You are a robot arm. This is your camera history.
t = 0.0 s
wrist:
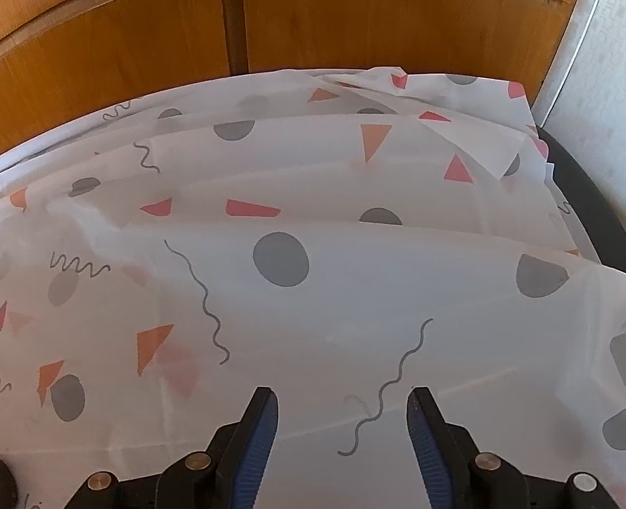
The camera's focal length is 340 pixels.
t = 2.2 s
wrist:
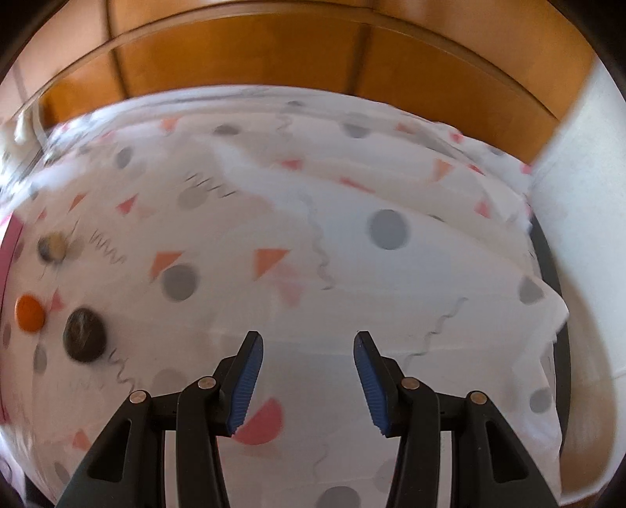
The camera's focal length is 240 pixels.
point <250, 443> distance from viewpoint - 4.8 in.
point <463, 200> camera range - 8.7 in.
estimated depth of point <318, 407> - 5.4 in.
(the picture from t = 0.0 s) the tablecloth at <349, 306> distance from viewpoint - 7.0 in.
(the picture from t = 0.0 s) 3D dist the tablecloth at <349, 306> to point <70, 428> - 7.2 in.
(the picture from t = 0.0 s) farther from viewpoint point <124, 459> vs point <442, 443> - Point <124, 459>.
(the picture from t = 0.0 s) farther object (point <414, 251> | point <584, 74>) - Point <584, 74>.
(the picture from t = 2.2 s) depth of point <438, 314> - 6.6 in.
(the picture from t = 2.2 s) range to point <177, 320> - 5.9 in.
